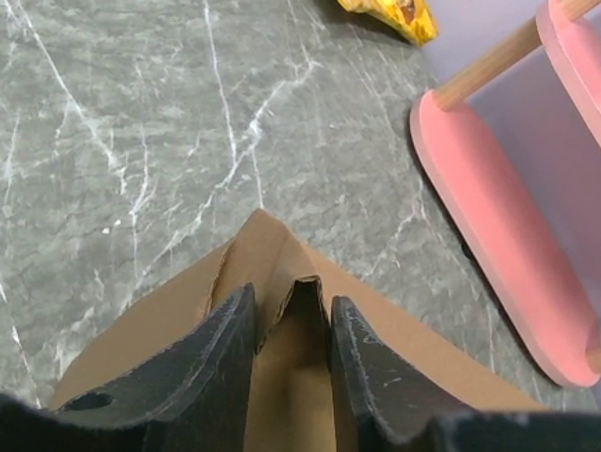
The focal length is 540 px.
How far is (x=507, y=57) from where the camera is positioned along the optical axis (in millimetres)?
576

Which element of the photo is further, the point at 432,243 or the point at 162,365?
the point at 432,243

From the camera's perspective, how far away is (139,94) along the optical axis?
0.412 meters

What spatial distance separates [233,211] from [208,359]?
1.086 feet

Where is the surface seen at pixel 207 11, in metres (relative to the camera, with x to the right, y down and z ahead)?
(-0.085, -0.196, 0.502)

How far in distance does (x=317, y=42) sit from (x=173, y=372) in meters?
0.556

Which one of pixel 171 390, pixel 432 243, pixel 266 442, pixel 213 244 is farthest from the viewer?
pixel 432 243

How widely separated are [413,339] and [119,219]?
0.234m

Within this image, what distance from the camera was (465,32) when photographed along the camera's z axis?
2.467 feet

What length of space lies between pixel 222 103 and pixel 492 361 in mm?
371

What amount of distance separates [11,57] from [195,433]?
0.361m

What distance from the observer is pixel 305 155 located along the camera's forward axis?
503 mm

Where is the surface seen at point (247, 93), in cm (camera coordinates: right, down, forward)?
(-4.7, -11.8, 49.0)

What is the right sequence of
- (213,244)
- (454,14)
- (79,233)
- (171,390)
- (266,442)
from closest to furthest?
(171,390) → (266,442) → (79,233) → (213,244) → (454,14)

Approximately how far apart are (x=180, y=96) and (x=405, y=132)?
29.2cm

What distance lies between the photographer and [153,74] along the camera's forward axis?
43.0cm

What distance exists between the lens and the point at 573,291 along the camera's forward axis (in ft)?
2.201

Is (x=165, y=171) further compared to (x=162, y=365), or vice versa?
(x=165, y=171)

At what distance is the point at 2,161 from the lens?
327mm

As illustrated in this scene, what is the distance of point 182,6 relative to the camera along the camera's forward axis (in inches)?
19.06

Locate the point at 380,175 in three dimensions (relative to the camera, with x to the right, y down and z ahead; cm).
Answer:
(8.3, -5.3, 56.6)

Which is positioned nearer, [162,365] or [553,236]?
[162,365]

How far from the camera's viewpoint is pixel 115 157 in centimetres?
37.7
